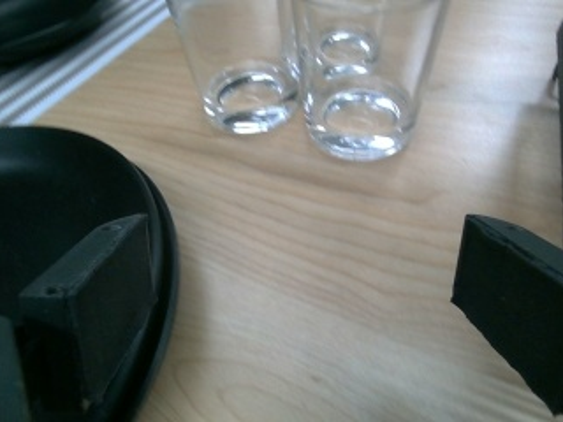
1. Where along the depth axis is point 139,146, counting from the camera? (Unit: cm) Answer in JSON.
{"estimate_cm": 24.0}
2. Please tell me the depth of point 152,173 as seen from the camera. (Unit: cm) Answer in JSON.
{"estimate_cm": 22.4}
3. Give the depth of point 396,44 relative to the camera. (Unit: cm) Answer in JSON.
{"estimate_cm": 16.2}
